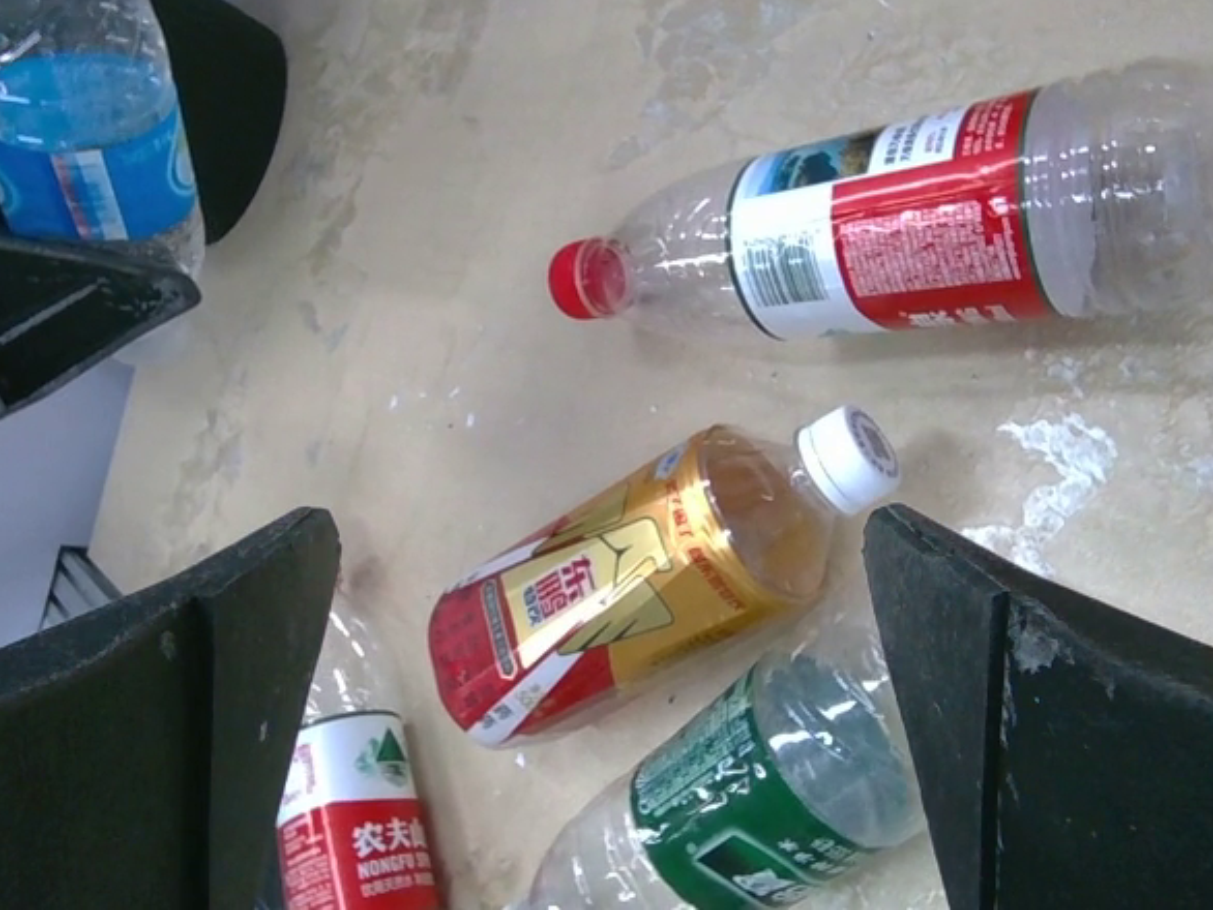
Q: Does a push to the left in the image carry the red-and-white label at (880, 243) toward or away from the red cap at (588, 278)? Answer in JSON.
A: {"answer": "toward"}
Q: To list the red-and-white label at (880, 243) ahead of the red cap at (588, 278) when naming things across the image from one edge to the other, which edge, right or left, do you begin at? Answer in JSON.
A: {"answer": "right"}
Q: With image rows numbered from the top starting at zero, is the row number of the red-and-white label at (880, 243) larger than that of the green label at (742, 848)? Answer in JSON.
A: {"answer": "no"}
